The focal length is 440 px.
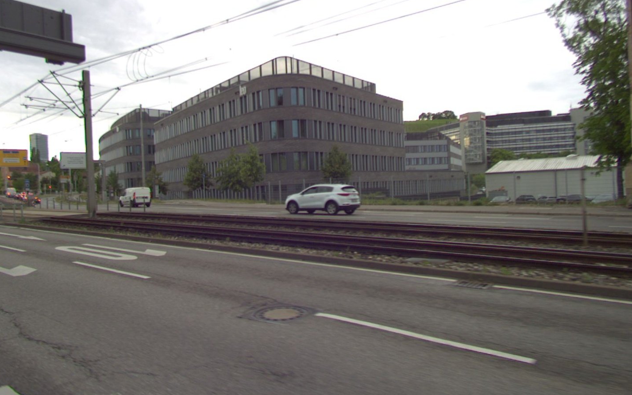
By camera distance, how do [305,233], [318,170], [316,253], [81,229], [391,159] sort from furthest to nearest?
[391,159] > [318,170] > [81,229] > [305,233] > [316,253]

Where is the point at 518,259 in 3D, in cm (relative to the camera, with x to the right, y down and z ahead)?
(357, 107, 827)

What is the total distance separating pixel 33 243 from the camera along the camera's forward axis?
41.8 feet

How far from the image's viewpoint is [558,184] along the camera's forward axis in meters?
72.8

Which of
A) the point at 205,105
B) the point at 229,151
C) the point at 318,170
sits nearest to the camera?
the point at 318,170

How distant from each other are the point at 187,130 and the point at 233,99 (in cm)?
1425

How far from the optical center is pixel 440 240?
421 inches

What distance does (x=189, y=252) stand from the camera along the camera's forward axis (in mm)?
10766

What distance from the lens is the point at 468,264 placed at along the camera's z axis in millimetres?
7917

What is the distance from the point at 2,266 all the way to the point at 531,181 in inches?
3070

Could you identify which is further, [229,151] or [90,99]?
[229,151]

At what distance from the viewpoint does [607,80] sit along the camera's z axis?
40.6 m

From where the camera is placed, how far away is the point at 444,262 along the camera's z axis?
811 centimetres

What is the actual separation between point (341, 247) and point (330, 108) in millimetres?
46252

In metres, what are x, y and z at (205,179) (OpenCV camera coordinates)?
(-14.22, -2.21, 55.48)

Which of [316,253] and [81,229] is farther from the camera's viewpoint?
[81,229]

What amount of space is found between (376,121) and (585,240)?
54945 millimetres

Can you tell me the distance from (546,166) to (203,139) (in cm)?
5537

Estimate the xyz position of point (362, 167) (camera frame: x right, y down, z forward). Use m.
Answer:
(6.18, -3.90, 60.47)

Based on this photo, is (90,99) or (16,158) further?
(16,158)

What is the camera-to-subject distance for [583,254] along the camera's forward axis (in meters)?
8.64

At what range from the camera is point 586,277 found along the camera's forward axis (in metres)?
6.87

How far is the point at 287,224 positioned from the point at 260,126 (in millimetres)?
37007
